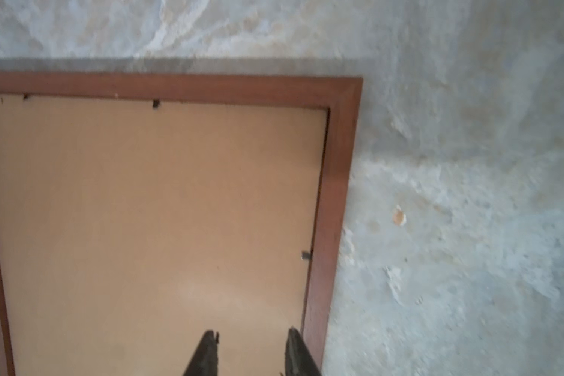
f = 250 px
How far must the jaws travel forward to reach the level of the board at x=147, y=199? 121 mm
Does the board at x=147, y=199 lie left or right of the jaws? Left
